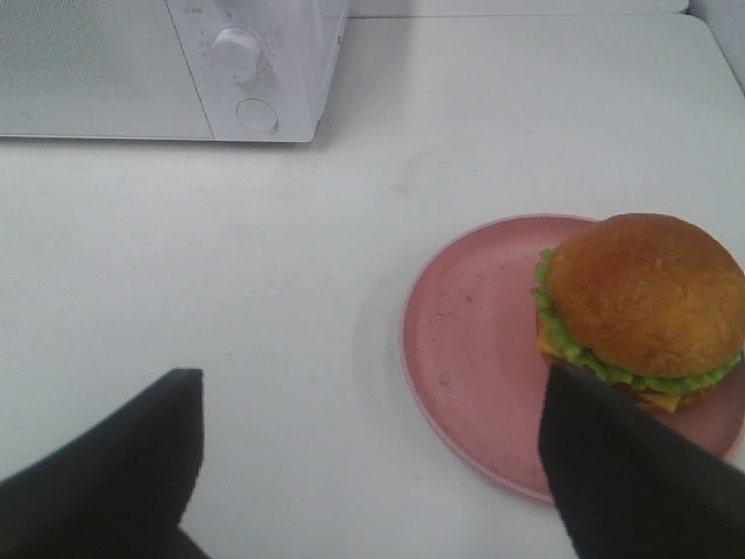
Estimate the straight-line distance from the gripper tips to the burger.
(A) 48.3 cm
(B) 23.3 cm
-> (B) 23.3 cm
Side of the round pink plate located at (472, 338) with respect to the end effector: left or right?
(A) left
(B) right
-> (B) right
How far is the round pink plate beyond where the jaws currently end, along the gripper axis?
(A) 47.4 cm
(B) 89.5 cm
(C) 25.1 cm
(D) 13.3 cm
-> (C) 25.1 cm
